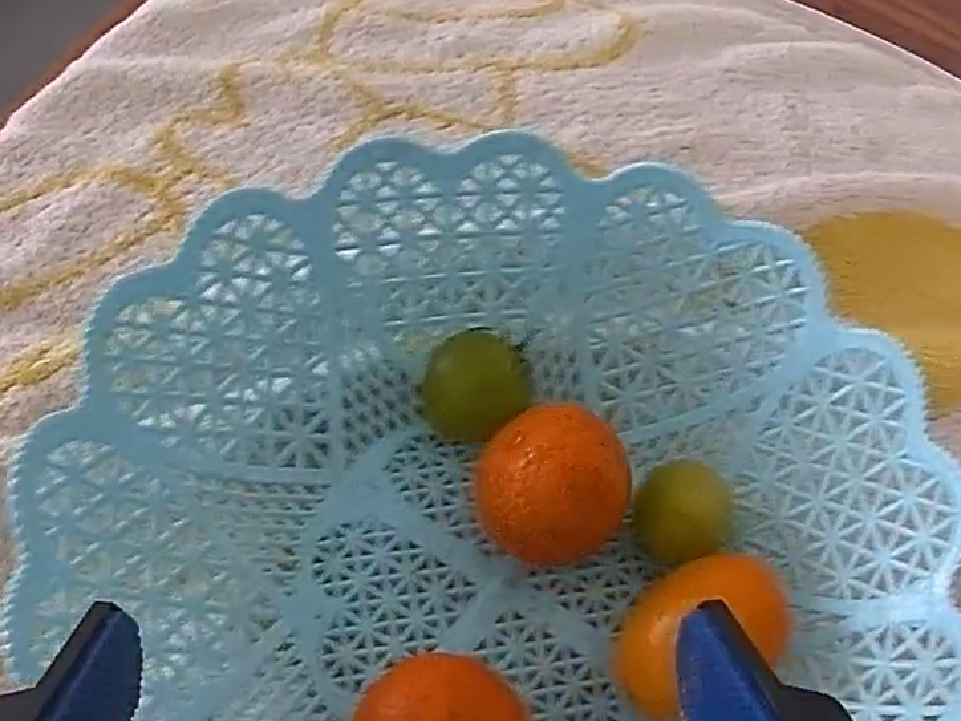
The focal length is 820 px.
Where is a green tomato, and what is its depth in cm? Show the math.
Location: (479, 384)
Edges: (429, 420), (517, 349)
Span in the image = √((517 − 429)² + (420 − 349)²) = 113 px
Physical span ≈ 2.9 cm
Distance = focal length × physical span / span in the image = 820 × 2.9 / 113 = 21.0 cm
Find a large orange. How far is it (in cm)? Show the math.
Location: (554, 473)
Edges: (552, 404), (552, 564)
Span in the image = 564 − 404 = 160 px
Physical span ≈ 3.8 cm
Distance = focal length × physical span / span in the image = 820 × 3.8 / 160 = 19.5 cm
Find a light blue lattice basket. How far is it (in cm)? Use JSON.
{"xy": [244, 480], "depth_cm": 20.7}
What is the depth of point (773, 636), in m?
0.17
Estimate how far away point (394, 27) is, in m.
0.34
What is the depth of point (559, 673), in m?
0.19
